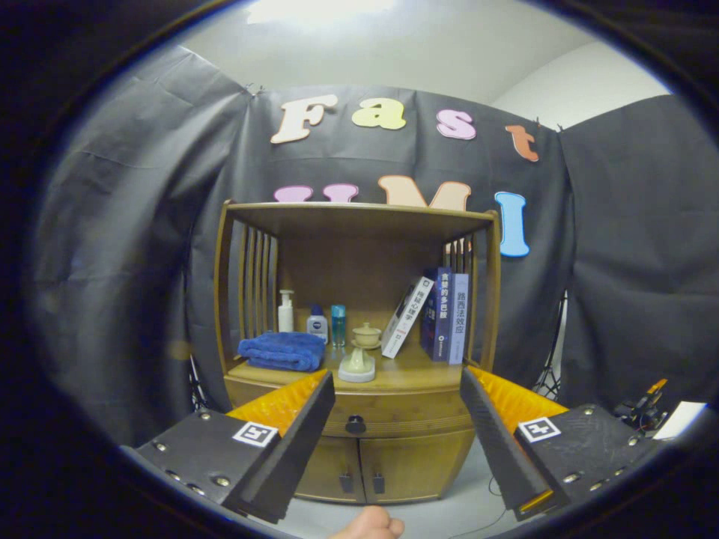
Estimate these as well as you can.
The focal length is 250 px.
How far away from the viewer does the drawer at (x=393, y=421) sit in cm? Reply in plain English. Around 38.4 cm.
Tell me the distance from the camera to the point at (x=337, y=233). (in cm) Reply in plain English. Roughly 68.2 cm from the viewpoint.
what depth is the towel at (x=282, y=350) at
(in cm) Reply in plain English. The depth is 47.5 cm.
